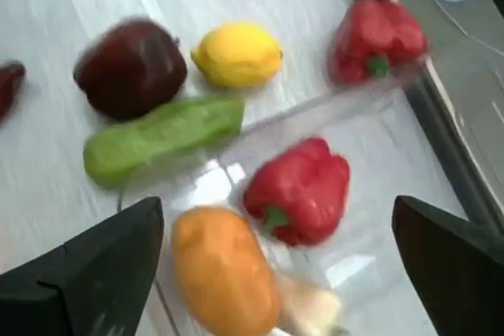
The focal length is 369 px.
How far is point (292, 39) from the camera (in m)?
0.342
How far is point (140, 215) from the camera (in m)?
0.091
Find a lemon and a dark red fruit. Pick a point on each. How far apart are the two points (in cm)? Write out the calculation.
Lemon: pixel (235, 53), depth ≈ 28.2 cm
Dark red fruit: pixel (132, 68), depth ≈ 24.5 cm
Difference in the image plane ≈ 7.0 cm
Depth difference = 28.2 - 24.5 = 3.7 cm
Straight-line distance = √(difference in the image plane² + depth difference²) = √(7.0² + 3.7²) = 7.9 cm
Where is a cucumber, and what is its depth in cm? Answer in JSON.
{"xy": [162, 138], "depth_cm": 25.8}
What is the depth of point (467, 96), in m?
0.369
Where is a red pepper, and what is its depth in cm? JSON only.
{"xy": [297, 188], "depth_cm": 24.5}
